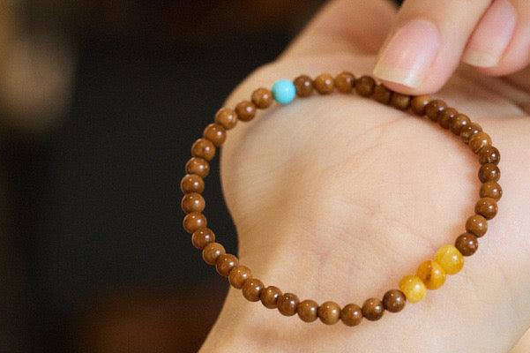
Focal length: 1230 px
* **grip width for the beaded bracelet seen at [406, 284]:** 0.060 m.
* **the beaded bracelet seen at [406, 284] camera depth:** 0.222 m.
